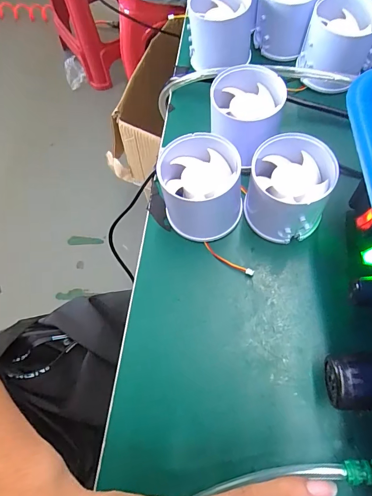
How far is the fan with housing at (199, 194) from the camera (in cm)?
23.6
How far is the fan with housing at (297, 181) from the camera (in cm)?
23.2
